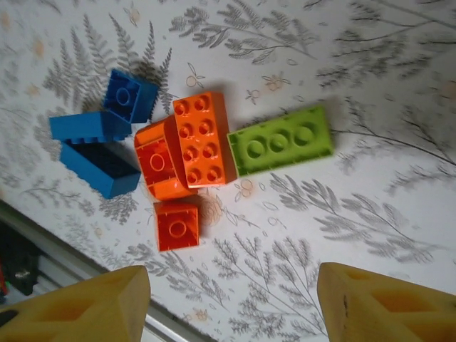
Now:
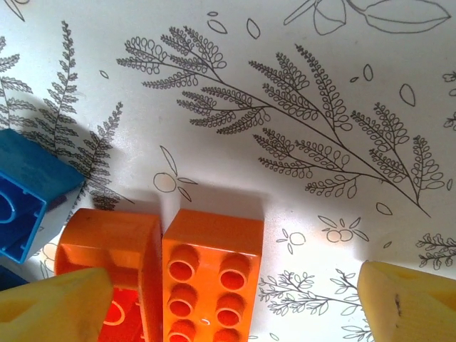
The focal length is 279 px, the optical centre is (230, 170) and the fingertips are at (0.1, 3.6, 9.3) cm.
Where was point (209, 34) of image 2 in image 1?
[201, 6]
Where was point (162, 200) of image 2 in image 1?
[190, 91]
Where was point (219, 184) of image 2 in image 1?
[214, 74]
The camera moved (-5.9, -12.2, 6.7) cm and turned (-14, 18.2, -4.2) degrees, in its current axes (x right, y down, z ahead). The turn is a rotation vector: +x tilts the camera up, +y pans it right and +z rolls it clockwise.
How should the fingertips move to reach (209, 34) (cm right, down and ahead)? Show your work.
Same point in image 1: (201, 6)
Lens distortion: small
With the camera's turn undone = (201, 6) rotated by (14, -18.2, 4.2) degrees = (106, -134)
Parallax in y = -134 - 34 = -168 px
Pixels from centre = -134 - 170 = -304 px
Depth = (focal length · move down - pixels from centre · move ahead) / parallax = (279 · (-12.2) - (-304) · 6.7) / (-168) = (-3403.8 - (-2036.8)) / (-168) = -1367 / (-168) = 8.1 cm
Right of the camera = (x - centre x) · depth / focal length = (209 - 230) · 8.1 / 279 = -0.6 cm
Down from the camera = (y - centre y) · depth / focal length = (34 - 170) · 8.1 / 279 = -3.9 cm
From the fingertips = (right, down, depth) - fingertips = (-0.6, -3.9, 8.1) - (0.1, 3.6, 9.3) = (-0.7, -7.5, -1.2) cm
Between the fingers? no
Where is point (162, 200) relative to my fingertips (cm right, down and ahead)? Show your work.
Same point in image 1: (190, 91)
Lens distortion: small
With the camera's turn undone = (190, 91) rotated by (14, -18.2, 4.2) degrees = (91, -12)
Parallax in y = -12 - 200 = -212 px
Pixels from centre = -12 - 170 = -182 px
Depth = (focal length · move down - pixels from centre · move ahead) / parallax = (279 · (-12.2) - (-182) · 6.7) / (-212) = (-3403.8 - (-1219.4)) / (-212) = -2184.4 / (-212) = 10.3 cm
Right of the camera = (x - centre x) · depth / focal length = (162 - 230) · 10.3 / 279 = -2.5 cm
Down from the camera = (y - centre y) · depth / focal length = (200 - 170) · 10.3 / 279 = 1.1 cm
From the fingertips = (right, down, depth) - fingertips = (-2.5, 1.1, 10.3) - (0.1, 3.6, 9.3) = (-2.6, -2.5, 1.0) cm
Between the fingers? no
